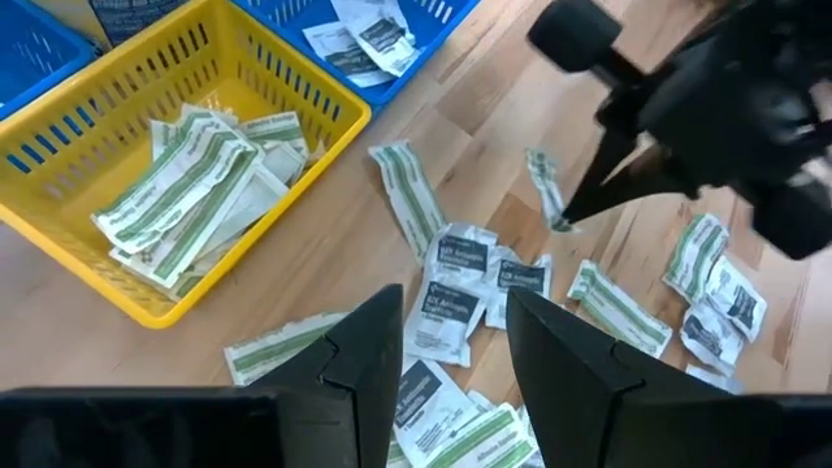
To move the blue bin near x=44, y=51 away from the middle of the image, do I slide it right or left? left
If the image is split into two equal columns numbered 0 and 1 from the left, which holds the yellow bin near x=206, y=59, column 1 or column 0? column 0
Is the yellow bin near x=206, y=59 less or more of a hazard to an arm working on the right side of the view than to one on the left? less
